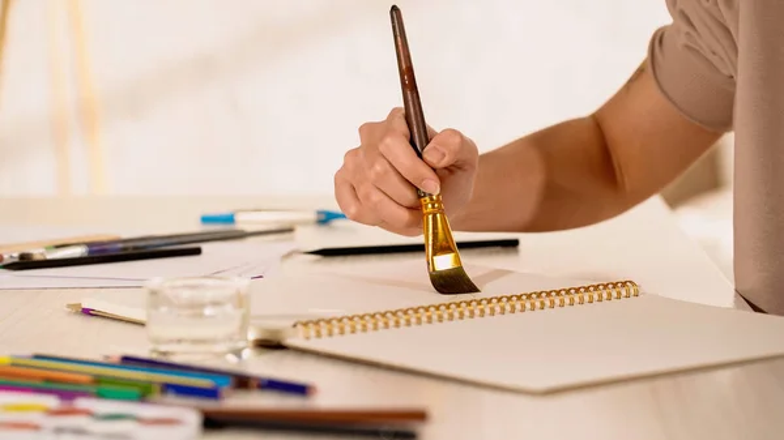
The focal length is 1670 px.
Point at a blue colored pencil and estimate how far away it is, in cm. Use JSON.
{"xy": [238, 375], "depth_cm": 95.9}
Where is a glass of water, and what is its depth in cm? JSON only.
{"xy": [197, 316], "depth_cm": 103.4}
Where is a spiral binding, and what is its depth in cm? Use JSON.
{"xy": [467, 308], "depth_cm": 113.2}
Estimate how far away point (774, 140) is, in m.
1.391
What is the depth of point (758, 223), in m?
1.400
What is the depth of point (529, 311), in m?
1.156
